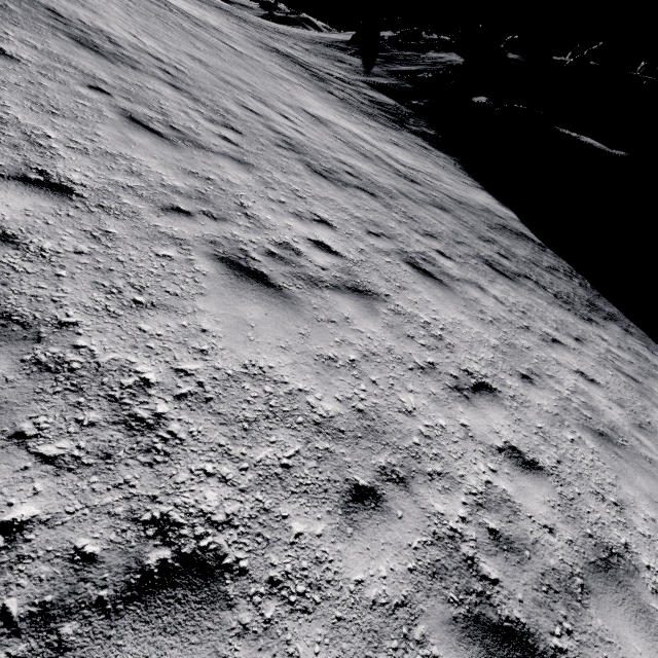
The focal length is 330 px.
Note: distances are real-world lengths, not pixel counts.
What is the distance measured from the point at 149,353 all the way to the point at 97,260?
1228mm

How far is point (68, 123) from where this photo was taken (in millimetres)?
4781

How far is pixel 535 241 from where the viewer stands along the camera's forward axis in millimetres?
14875

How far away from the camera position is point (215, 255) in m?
4.08

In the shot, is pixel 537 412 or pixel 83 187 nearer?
pixel 83 187

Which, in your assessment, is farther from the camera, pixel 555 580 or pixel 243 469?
pixel 555 580

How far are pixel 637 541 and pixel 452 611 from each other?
302cm

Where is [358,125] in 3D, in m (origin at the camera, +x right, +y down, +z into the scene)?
(1.60, -11.12, 18.02)

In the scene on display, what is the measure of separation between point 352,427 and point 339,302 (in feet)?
6.46

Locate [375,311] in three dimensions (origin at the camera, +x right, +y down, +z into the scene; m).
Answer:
(0.69, -0.27, 4.86)

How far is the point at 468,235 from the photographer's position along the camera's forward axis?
11.3m

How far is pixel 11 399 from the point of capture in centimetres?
205

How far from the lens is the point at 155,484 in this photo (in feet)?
6.77

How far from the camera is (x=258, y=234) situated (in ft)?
16.2

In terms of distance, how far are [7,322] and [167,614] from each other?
2221 millimetres

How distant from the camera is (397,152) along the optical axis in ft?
56.0

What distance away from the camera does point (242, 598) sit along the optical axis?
1856 millimetres

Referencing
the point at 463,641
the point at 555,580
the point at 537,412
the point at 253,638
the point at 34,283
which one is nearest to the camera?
the point at 253,638

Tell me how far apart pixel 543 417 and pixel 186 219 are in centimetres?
572

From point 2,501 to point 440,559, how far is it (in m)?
2.83

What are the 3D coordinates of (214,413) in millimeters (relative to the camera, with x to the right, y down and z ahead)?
(-898, 664, 2576)

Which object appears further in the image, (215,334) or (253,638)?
(215,334)

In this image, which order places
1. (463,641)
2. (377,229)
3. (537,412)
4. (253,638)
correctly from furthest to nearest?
(377,229), (537,412), (463,641), (253,638)
